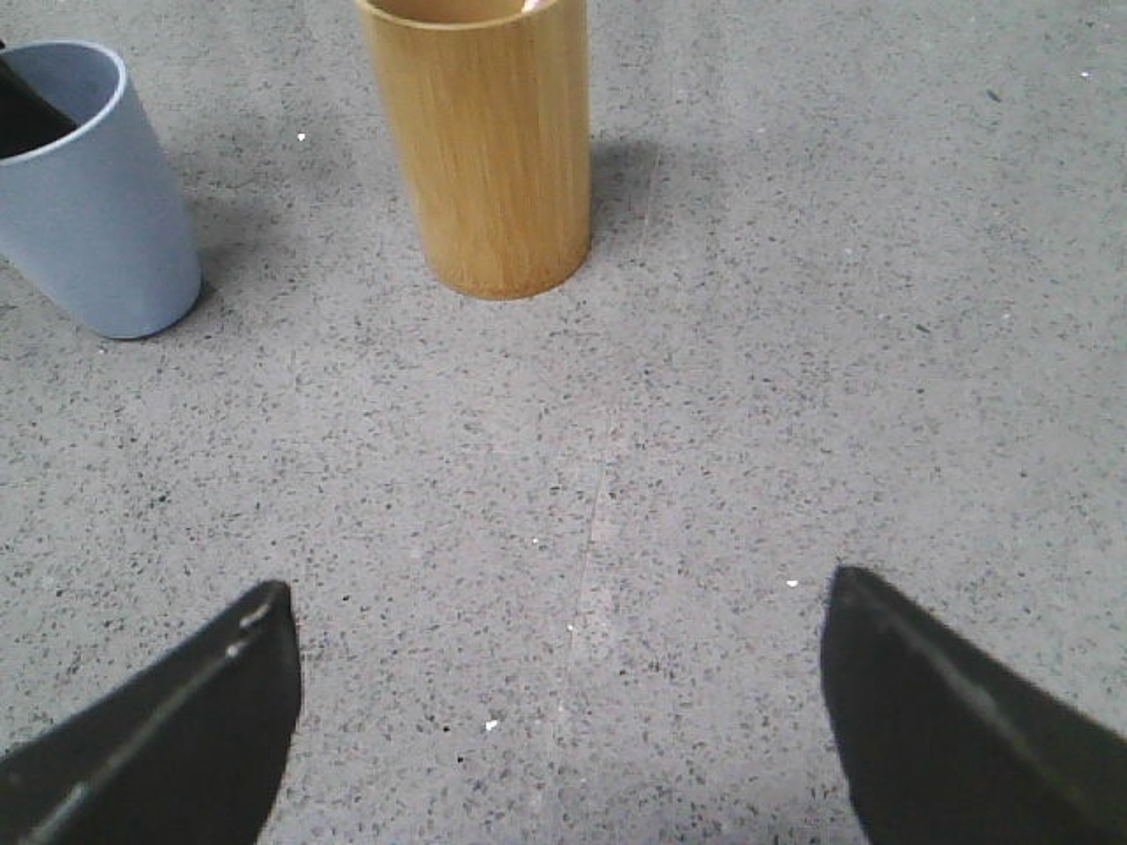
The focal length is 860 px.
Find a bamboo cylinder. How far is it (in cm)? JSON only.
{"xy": [483, 78], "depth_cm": 29.6}
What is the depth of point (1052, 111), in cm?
44.7
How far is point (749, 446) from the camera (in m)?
0.34
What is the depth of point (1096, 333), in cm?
35.9
